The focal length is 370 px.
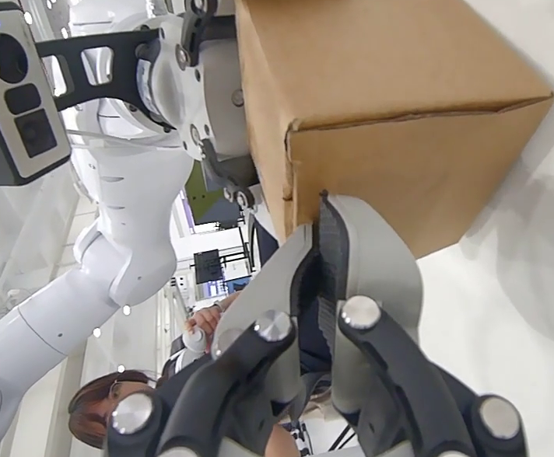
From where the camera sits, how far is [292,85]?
3.78 inches

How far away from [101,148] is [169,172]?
2.84 inches

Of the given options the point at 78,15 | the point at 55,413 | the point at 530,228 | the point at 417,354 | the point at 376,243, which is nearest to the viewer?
the point at 417,354

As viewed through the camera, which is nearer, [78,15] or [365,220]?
[365,220]

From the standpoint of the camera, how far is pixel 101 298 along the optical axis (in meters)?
0.523

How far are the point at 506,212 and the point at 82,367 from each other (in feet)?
19.952

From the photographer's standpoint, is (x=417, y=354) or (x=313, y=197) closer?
(x=417, y=354)

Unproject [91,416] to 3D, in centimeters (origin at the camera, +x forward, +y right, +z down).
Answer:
(104.5, -49.6, 50.3)

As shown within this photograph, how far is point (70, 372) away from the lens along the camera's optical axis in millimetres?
5037

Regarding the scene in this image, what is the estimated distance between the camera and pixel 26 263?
580.0cm

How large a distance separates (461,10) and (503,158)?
0.055 m

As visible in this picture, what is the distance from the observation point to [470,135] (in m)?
0.100

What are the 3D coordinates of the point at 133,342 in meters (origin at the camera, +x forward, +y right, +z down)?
(5.679, -2.083, 1.662)

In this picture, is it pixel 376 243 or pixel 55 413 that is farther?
pixel 55 413

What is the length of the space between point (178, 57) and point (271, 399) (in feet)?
0.542

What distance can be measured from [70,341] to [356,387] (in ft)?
1.764

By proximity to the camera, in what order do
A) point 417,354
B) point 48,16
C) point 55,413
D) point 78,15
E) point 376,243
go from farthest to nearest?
point 48,16 → point 55,413 → point 78,15 → point 376,243 → point 417,354

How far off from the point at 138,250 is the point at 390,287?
433 millimetres

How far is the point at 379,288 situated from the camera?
0.092 metres

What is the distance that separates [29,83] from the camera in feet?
0.538

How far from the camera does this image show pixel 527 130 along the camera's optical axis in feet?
0.341

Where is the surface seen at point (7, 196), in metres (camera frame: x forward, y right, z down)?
(5.870, -3.956, -0.466)

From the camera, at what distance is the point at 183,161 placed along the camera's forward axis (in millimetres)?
390
